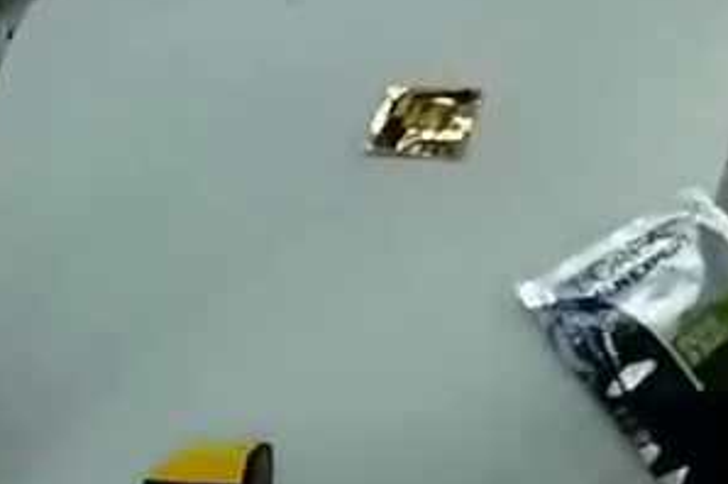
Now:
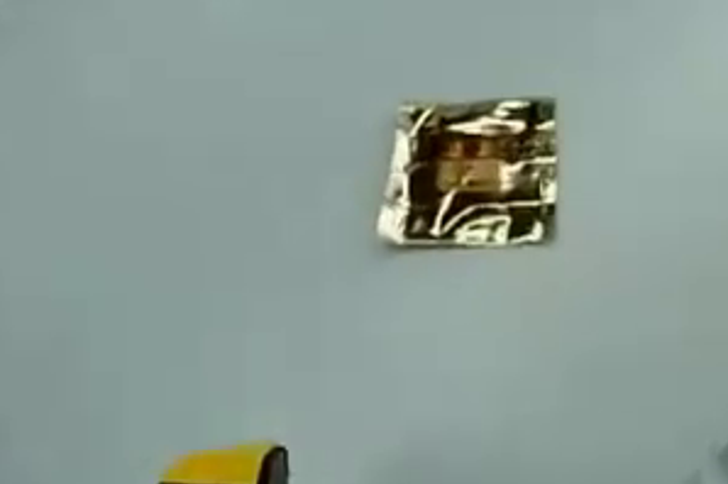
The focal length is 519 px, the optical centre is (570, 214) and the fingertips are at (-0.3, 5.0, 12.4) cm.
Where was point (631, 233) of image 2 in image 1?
[510, 161]
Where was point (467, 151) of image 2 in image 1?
[424, 109]
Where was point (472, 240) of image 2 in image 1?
[417, 154]
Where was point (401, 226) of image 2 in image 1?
[374, 143]
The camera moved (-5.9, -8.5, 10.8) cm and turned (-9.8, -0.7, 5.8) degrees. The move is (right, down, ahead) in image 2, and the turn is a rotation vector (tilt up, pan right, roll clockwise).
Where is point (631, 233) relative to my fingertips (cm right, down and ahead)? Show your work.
Same point in image 1: (510, 161)
Lens distortion: small
With the camera's turn undone = (510, 161) rotated by (9.8, 0.7, -5.8) degrees = (505, 75)
Disparity in y = 75 - 233 = -158 px
Pixels from centre = 75 - 214 = -139 px
Depth = (focal length * move down - pixels from centre * move ahead) / disparity = (519 * (-8.5) - (-139) * 10.8) / (-158) = (-4411.5 - (-1501.2)) / (-158) = -2910.3 / (-158) = 18.4 cm
Right of the camera = (x - centre x) * depth / focal length = (631 - 570) * 18.4 / 519 = 2.2 cm
Down from the camera = (y - centre y) * depth / focal length = (233 - 214) * 18.4 / 519 = 0.7 cm
From the fingertips = (right, down, depth) - fingertips = (2.2, 0.7, 18.4) - (-0.3, 5.0, 12.4) = (2.5, -4.3, 6.0) cm
Would closing now pinch that exact spot? no
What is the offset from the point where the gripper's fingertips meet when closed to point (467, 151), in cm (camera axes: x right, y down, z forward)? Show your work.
Same point in image 1: (424, 109)
Lens distortion: small
With the camera's turn undone = (424, 109) rotated by (9.8, 0.7, -5.8) degrees = (409, 29)
Disparity in y = 29 - 151 = -122 px
Pixels from centre = 29 - 214 = -185 px
Depth = (focal length * move down - pixels from centre * move ahead) / disparity = (519 * (-8.5) - (-185) * 10.8) / (-122) = (-4411.5 - (-1998)) / (-122) = -2413.5 / (-122) = 19.8 cm
Right of the camera = (x - centre x) * depth / focal length = (467 - 570) * 19.8 / 519 = -3.9 cm
Down from the camera = (y - centre y) * depth / focal length = (151 - 214) * 19.8 / 519 = -2.4 cm
From the fingertips = (right, down, depth) - fingertips = (-3.9, -2.4, 19.8) - (-0.3, 5.0, 12.4) = (-3.6, -7.4, 7.4) cm
Would closing now pinch that exact spot? no
